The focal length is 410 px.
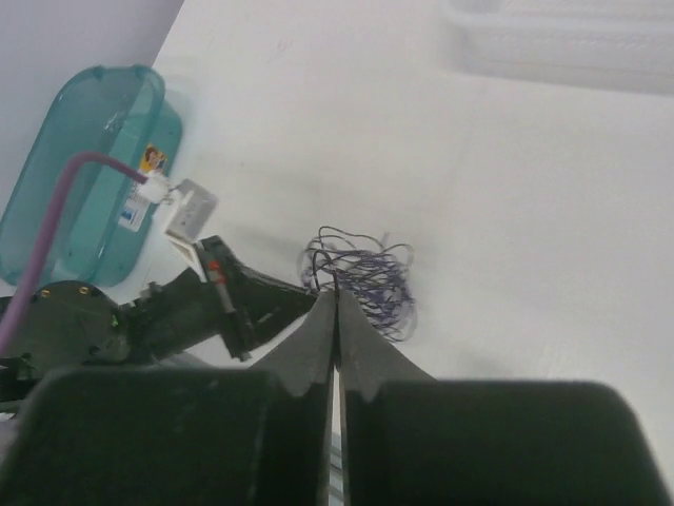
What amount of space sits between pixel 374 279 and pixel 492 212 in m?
0.155

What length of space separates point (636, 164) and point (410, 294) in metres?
0.275

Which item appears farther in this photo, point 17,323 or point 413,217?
point 413,217

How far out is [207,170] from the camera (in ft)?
2.064

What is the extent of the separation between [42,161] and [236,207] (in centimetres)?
39.1

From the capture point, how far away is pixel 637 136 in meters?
0.439

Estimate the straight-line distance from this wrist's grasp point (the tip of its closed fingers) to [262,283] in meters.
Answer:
0.225

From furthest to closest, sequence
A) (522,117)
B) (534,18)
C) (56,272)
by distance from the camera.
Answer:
(56,272) > (522,117) > (534,18)

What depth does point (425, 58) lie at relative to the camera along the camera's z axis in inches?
21.99

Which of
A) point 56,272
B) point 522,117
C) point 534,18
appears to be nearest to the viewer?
point 534,18

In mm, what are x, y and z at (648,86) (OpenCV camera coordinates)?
(337, -180, 445)

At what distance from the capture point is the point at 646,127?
0.440m

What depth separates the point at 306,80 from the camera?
619mm

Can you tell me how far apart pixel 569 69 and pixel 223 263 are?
0.430 m

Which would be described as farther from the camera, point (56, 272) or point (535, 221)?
point (56, 272)

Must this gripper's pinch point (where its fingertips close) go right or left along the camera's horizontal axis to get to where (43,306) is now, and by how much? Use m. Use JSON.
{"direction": "left", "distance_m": 0.195}

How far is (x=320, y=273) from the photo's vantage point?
0.514m

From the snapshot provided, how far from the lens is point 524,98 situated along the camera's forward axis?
0.495 m

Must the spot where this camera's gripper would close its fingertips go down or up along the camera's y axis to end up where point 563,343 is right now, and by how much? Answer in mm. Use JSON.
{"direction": "down", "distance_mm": 72}

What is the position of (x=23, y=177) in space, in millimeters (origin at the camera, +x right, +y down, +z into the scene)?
(-530, -126, 682)

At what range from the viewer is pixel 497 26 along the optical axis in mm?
423

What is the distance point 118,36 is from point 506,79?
0.712 m

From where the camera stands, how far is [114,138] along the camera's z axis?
2.497ft

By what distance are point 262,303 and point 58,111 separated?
0.615 metres

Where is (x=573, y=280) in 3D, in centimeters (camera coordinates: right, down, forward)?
(24.1, 2.9, 41.9)

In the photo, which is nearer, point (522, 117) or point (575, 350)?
point (575, 350)

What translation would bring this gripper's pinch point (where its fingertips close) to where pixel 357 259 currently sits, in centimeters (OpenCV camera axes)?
(2.4, -1.0, 35.2)
